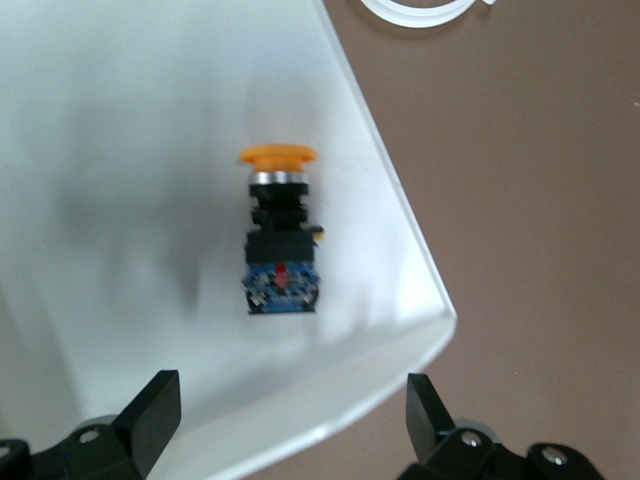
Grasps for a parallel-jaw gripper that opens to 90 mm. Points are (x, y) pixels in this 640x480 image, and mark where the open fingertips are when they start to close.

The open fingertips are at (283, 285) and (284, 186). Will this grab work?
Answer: No

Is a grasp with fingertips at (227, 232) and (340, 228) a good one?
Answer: Yes

